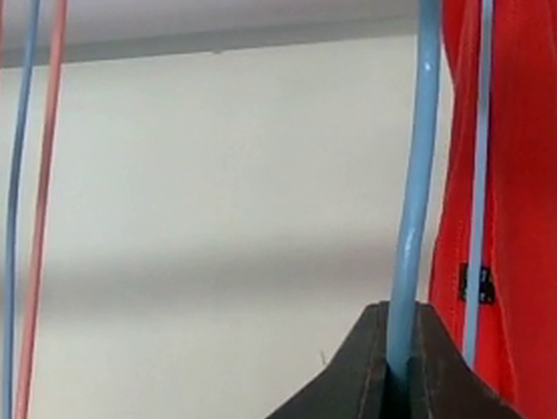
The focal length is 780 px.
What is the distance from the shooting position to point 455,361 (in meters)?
0.108

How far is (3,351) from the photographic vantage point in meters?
0.665

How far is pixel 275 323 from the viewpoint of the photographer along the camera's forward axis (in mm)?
611

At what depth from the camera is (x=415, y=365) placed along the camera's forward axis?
10.8 centimetres

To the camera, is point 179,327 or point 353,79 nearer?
point 179,327

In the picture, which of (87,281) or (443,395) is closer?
(443,395)

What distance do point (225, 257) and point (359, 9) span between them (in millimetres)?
249

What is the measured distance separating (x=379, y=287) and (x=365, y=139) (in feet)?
0.433

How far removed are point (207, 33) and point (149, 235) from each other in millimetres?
201

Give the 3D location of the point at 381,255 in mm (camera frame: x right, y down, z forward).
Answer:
(82, 36, 610)

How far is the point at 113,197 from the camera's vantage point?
699mm

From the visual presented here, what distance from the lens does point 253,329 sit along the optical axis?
2.015ft

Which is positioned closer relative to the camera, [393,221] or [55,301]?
[393,221]

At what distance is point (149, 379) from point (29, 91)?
0.310m

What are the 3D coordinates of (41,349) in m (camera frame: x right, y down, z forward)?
(-0.186, 0.112, 0.657)

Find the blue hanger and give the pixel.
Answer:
(425, 101)

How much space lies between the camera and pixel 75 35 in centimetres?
76.6

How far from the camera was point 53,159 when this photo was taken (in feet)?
2.401
